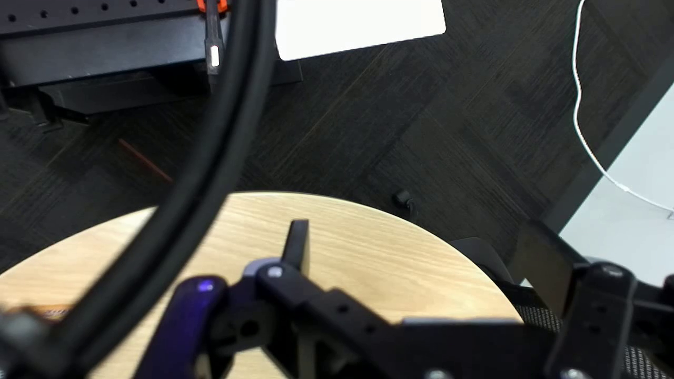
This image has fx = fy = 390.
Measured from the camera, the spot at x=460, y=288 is 53.3 cm away.
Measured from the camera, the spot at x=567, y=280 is 12.6 cm away.
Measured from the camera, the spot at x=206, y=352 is 8.7 cm away.
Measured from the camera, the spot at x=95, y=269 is 41.7 cm away.
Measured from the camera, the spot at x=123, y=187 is 108.0 cm away.
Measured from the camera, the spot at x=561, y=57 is 140.8 cm away.
